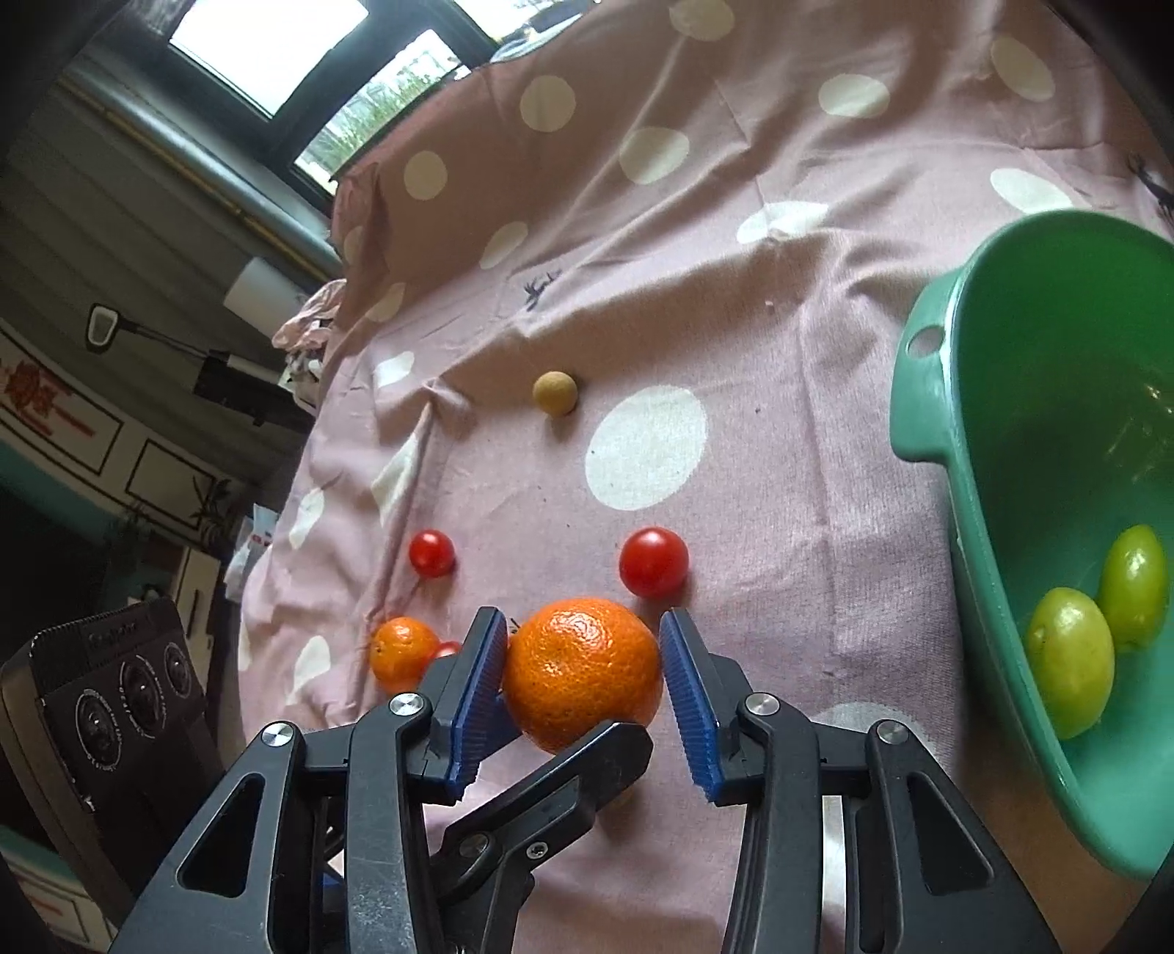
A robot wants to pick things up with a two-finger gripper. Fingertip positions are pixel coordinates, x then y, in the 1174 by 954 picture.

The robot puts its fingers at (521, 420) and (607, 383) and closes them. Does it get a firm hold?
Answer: Yes

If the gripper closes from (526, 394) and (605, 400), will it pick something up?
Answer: Yes

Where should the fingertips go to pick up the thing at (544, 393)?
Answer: [[537, 420], [586, 376]]

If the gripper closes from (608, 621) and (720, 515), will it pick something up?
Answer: Yes

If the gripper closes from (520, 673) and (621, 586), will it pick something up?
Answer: No

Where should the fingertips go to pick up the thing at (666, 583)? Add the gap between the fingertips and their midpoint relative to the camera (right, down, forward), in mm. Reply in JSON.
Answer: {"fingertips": [[629, 620], [697, 519]], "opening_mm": 51, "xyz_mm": [32, 28, 184]}

